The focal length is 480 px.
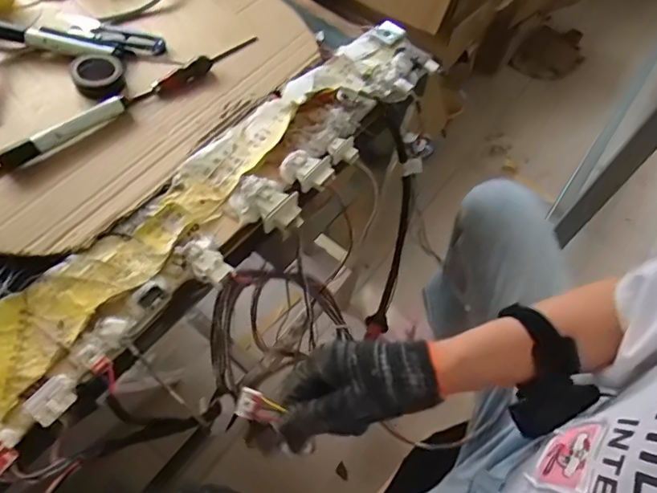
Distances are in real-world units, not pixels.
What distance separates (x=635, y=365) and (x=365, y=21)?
3.788 feet

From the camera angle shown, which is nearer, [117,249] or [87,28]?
[117,249]

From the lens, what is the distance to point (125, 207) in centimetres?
43.6

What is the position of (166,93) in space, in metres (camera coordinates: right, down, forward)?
(-0.179, -0.169, 0.529)

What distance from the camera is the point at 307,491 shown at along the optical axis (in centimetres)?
98.2

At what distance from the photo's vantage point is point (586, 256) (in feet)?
5.096

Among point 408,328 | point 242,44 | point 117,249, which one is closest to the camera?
point 117,249

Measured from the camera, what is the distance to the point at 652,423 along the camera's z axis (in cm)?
25.7

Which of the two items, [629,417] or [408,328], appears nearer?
[629,417]

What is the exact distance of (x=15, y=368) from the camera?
36.2 centimetres

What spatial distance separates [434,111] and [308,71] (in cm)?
97.9

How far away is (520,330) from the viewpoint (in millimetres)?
375

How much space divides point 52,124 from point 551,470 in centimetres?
52.4

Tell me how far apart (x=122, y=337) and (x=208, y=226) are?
122mm

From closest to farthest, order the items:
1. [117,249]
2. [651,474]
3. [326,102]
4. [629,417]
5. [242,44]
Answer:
[651,474] < [629,417] < [117,249] < [326,102] < [242,44]

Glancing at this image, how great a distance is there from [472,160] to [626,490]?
1337mm

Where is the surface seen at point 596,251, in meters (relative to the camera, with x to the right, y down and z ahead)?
(0.867, 0.017, 1.548)

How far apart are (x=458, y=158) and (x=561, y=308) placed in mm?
1140

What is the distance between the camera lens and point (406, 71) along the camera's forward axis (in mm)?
568

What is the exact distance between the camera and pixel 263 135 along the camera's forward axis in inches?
19.28

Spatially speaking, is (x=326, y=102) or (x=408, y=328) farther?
(x=408, y=328)

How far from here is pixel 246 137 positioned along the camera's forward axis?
48.9 centimetres

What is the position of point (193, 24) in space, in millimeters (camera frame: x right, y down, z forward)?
(-164, -271, 584)
